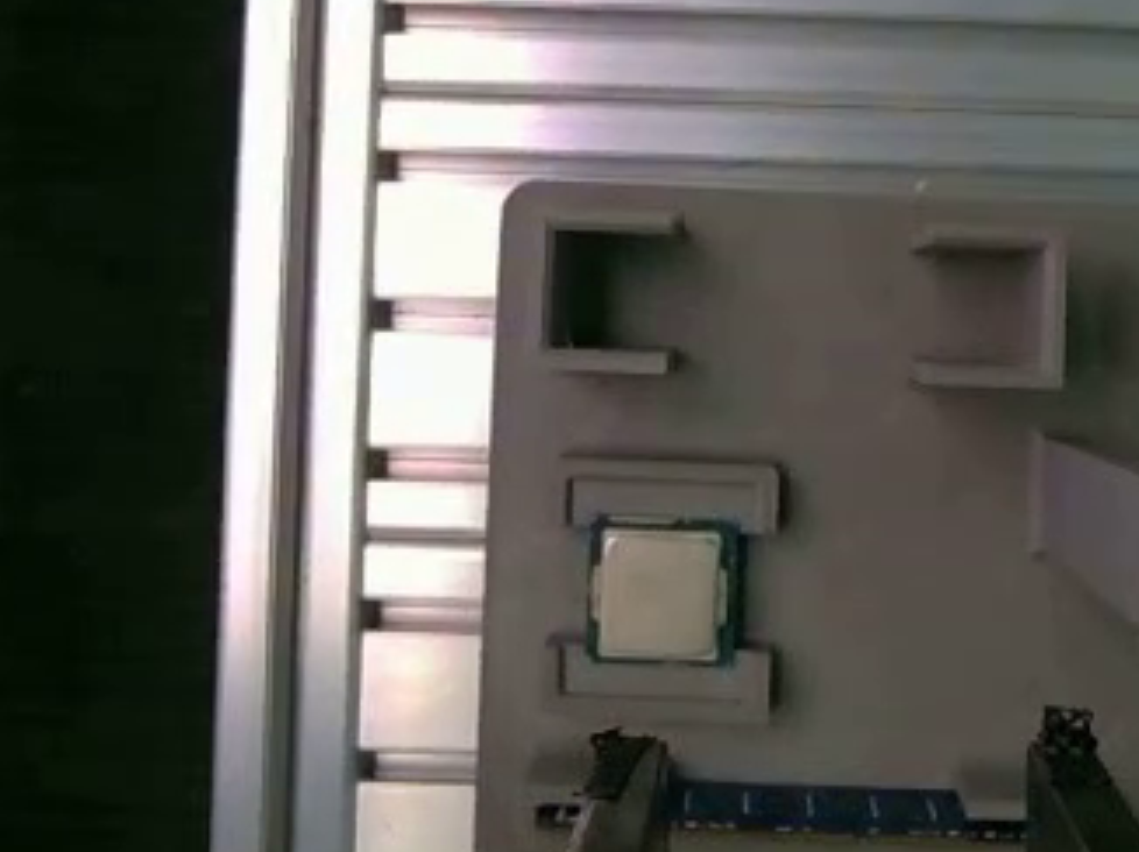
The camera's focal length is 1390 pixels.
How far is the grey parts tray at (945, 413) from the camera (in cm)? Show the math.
Actual span ~ 15.3 cm
Edge pixels: (902, 786), (921, 200)
Span in the image = sqrt((921 - 902)**2 + (786 - 200)**2) = 586 px
Depth = focal length * actual span / span in the image = 1390 * 15.3 / 586 = 36.3 cm
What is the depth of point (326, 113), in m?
0.369
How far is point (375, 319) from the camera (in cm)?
36.9
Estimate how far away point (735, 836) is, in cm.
33.5
